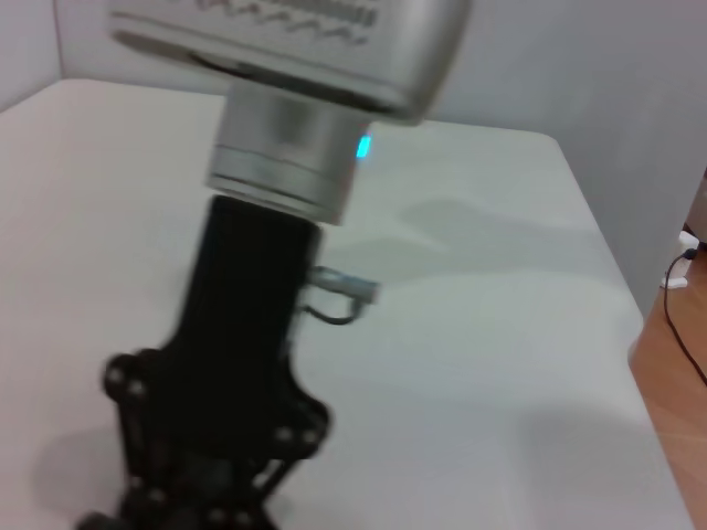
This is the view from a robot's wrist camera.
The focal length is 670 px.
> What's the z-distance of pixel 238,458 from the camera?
25.3 centimeters
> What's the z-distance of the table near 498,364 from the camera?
42.4 centimeters
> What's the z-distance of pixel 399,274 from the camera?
50.9 centimeters
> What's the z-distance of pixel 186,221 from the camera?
54.7 centimeters
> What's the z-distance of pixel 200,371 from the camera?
25.1 centimeters
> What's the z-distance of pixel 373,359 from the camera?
41.6 centimeters
